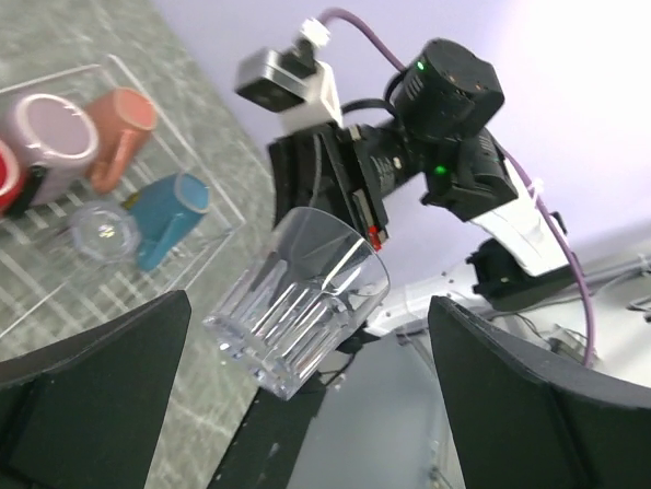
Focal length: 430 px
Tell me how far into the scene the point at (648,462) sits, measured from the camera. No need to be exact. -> Depth: 0.05 meters.
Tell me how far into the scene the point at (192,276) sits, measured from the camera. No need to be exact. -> Depth: 0.64 meters.
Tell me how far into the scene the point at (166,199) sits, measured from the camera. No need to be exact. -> Depth: 0.48 meters.
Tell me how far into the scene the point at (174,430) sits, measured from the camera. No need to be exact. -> Depth: 0.53 meters.
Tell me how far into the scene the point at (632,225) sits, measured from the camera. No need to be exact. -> Depth: 0.84 meters.
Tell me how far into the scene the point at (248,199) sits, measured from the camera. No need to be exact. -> Depth: 0.82 meters.
